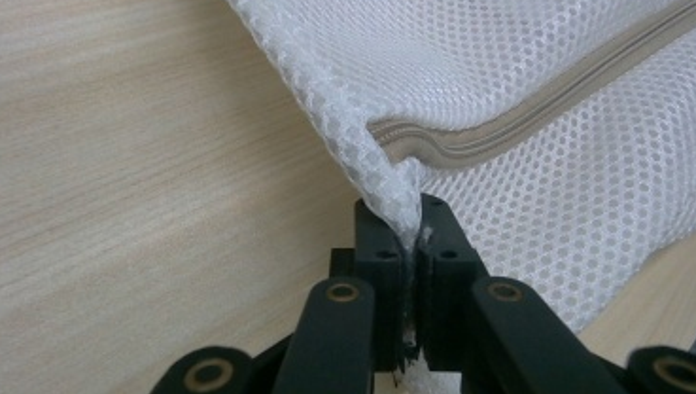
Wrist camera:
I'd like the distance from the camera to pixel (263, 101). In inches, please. From the viewpoint of this photo, pixel (263, 101) is 5.4 inches away.
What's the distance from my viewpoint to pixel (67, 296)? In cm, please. Seen from the camera, pixel (67, 296) lies at a depth of 10.0 centimetres.
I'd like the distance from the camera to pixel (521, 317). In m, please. Pixel (521, 317) sits 0.062 metres from the camera.
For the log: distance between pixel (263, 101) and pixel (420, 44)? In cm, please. The direct distance between pixel (263, 101) and pixel (420, 44) works out to 6.6 centimetres.
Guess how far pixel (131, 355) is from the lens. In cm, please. The estimated depth of pixel (131, 355) from the camera is 9.9 centimetres.
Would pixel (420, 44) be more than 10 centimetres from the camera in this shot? yep
